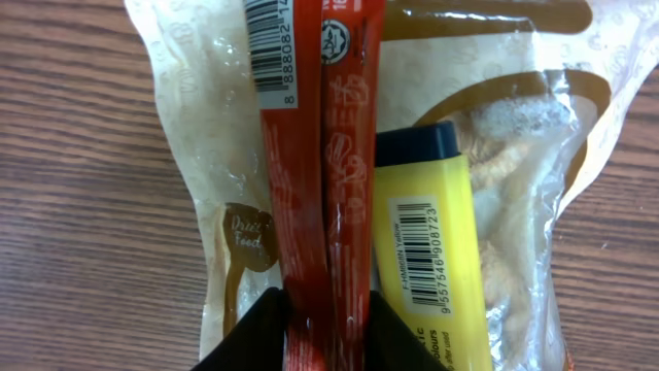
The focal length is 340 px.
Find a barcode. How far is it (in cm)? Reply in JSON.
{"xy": [415, 211], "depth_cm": 8.5}
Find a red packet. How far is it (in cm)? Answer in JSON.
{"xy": [353, 17], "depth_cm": 7.2}
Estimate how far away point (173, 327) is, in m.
0.132
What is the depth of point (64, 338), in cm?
13.6
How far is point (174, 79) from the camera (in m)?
0.108
